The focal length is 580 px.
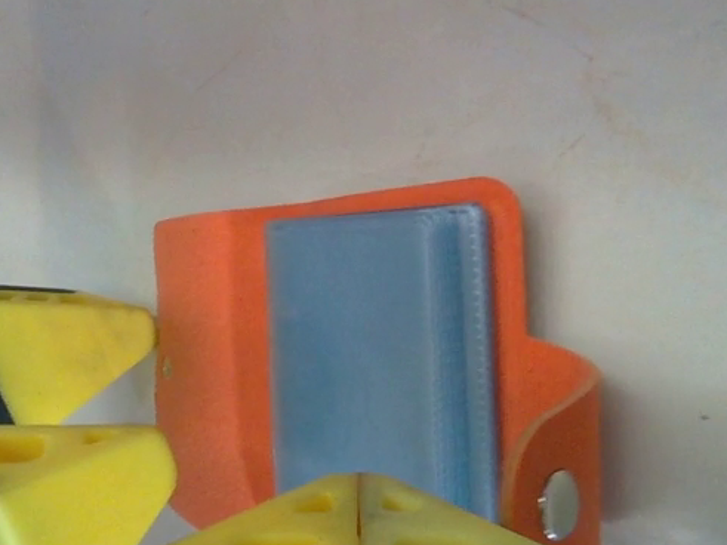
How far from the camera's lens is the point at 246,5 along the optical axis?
17.0 cm

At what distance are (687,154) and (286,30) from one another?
10.7cm

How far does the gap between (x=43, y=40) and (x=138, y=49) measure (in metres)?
0.096

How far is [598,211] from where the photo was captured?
0.106 m

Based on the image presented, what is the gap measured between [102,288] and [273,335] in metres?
0.134

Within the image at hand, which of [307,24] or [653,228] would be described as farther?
[307,24]

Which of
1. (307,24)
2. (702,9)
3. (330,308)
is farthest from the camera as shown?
(307,24)

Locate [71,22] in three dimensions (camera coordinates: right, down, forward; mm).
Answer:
(-127, -109, 253)

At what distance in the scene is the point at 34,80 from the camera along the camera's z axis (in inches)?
11.33

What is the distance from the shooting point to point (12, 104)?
0.312m

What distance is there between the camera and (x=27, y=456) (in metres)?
0.105

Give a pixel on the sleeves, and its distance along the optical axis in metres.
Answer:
[375, 354], 0.124 metres

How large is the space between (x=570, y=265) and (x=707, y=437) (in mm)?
37

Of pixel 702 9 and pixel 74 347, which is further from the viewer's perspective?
pixel 74 347

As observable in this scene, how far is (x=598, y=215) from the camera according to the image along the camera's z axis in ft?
0.348

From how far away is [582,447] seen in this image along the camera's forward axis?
0.098 metres

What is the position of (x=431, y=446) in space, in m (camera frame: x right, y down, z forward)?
(0.014, 0.035, 0.115)

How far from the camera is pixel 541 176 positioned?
0.113 meters
